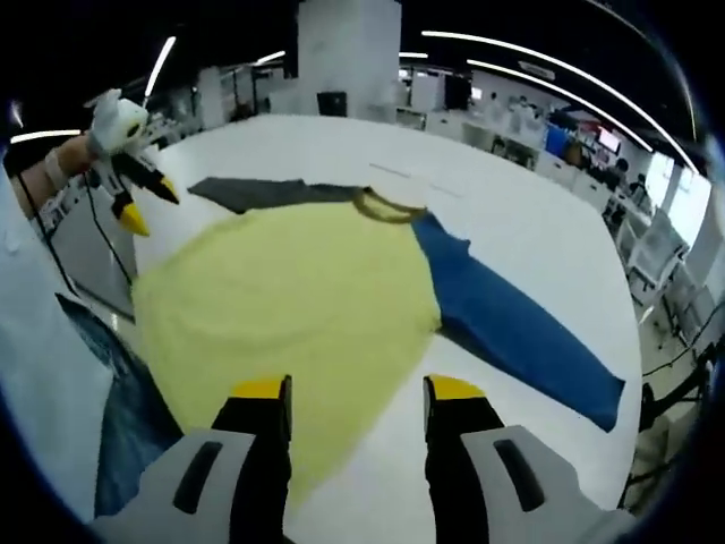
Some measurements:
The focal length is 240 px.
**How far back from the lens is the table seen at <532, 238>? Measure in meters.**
0.37 m

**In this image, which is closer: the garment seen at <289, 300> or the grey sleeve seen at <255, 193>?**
The garment

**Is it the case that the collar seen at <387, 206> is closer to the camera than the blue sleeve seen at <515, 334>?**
Nope

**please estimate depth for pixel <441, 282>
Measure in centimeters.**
28 cm

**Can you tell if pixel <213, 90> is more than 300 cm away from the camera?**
Yep

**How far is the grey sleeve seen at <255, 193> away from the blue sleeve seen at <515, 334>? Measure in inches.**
20 in

